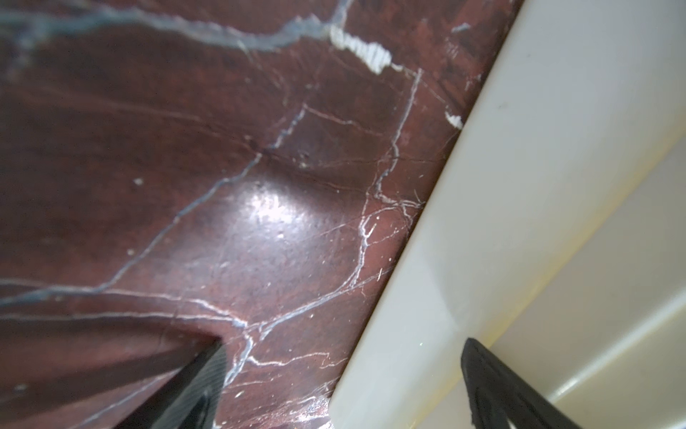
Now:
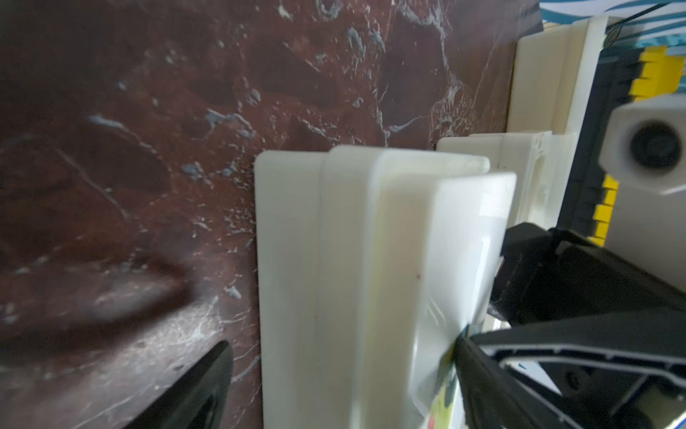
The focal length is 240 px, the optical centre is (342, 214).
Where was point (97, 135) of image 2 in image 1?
moved
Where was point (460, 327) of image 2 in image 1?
moved
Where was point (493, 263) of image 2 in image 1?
moved
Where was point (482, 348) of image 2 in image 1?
moved
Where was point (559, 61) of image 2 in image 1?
out of view
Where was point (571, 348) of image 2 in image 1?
moved
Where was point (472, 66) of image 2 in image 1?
out of view
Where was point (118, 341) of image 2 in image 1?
moved
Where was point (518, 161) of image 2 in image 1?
out of view
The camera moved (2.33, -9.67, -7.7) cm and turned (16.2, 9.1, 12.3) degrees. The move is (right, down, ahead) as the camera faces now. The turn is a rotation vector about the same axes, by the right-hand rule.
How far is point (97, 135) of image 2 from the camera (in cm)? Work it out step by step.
Same point in image 1: it moved, so can't triangulate
Depth ≈ 7.6 cm
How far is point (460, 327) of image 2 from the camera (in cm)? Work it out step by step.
Same point in image 1: it moved, so can't triangulate
Depth ≈ 9.3 cm
